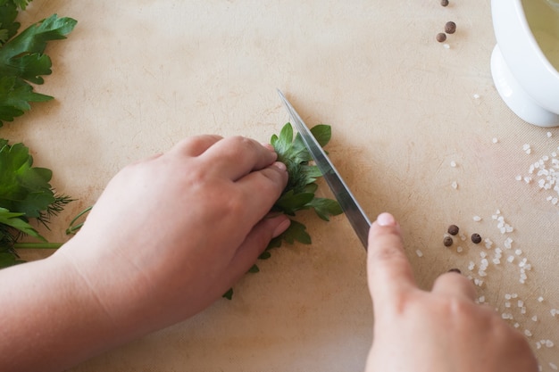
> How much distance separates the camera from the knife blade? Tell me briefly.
That's 506 mm.
